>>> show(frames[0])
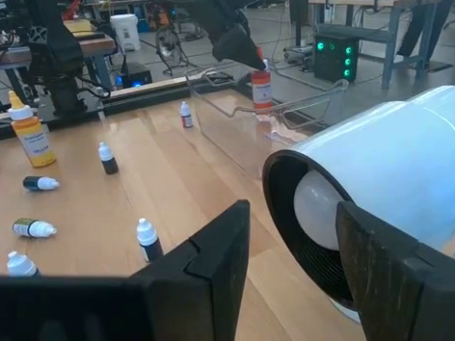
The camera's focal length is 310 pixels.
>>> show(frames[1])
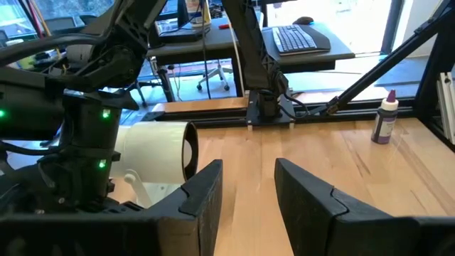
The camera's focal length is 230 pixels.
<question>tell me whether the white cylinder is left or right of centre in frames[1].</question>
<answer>Left.</answer>
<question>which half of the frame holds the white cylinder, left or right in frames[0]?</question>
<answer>Left.</answer>
